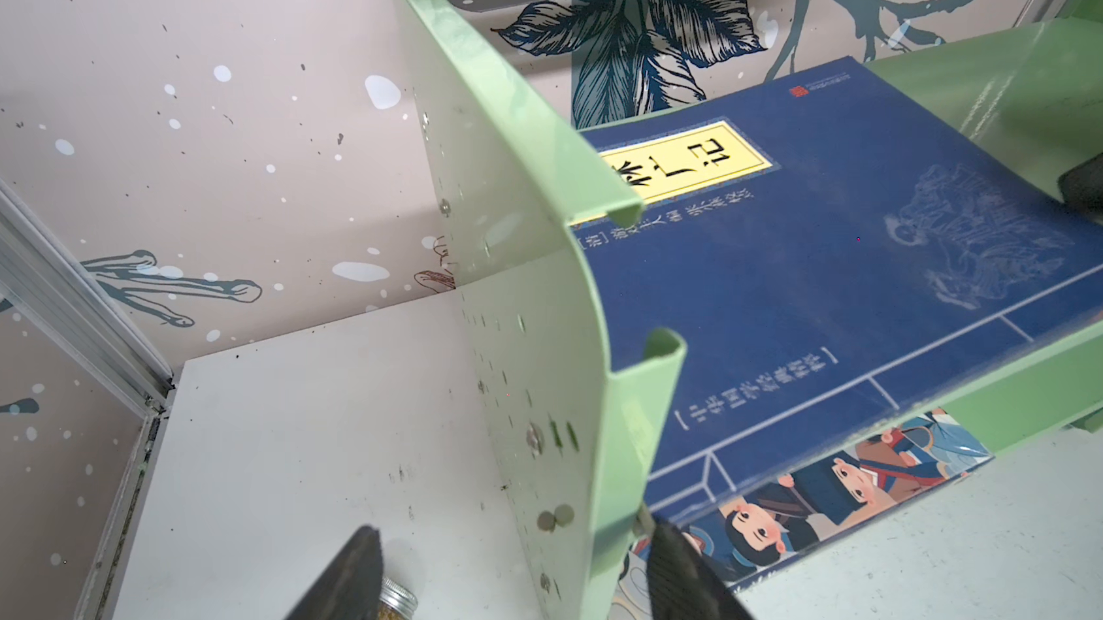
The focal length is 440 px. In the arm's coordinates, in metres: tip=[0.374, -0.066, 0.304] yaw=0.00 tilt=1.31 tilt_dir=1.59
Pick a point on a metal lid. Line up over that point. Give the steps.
Metal lid: at (399, 595)
Where the gripper would land: below the image
Gap right in the image ~ -0.095 m
Gap up in the image ~ 0.064 m
Image right, in the arm's axes = (cos(yaw), sin(yaw)) = (cos(0.00), sin(0.00)) = (1.000, 0.000)
Image up, in the arm's axes = (-sin(yaw), cos(yaw)) = (0.000, 1.000)
Move = gap right * image right + gap up * image up = -0.095 * (1.000, 0.000) + 0.064 * (0.000, 1.000) = (-0.095, 0.064) m
Target = tip + move = (0.374, -0.066) + (-0.095, 0.064) = (0.279, -0.002) m
Length of the move = sqrt((-0.095)**2 + 0.064**2) = 0.115 m
Lined up already (within 0.02 m)? 0.115 >= 0.02, so no
